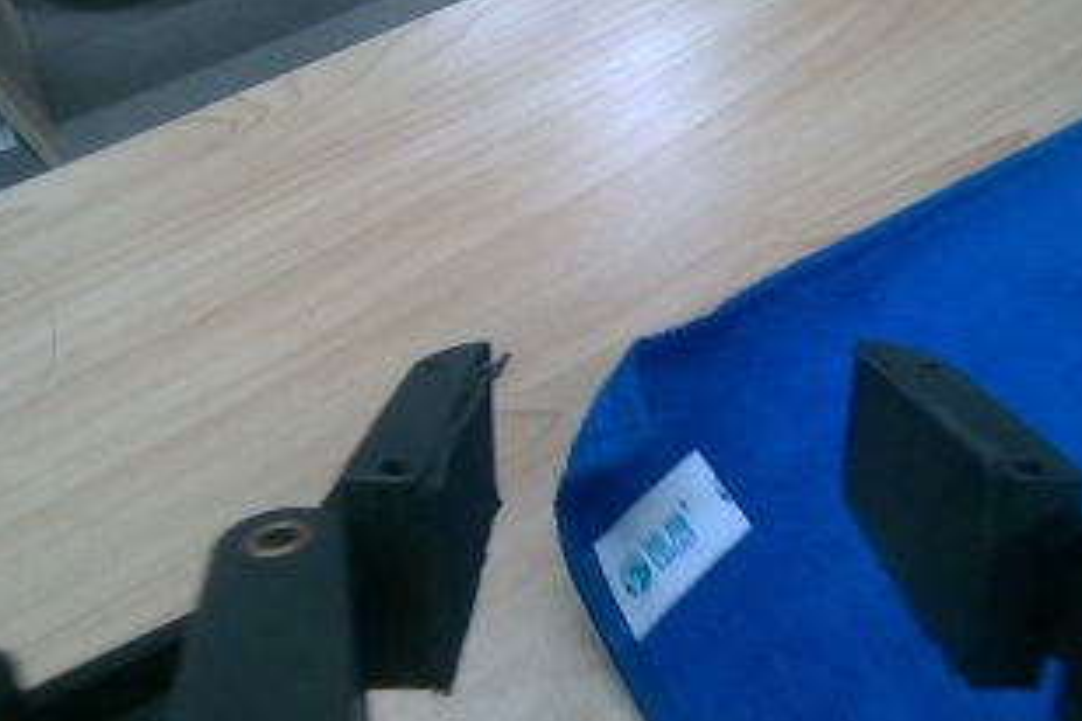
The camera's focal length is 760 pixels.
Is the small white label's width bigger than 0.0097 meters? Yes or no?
yes
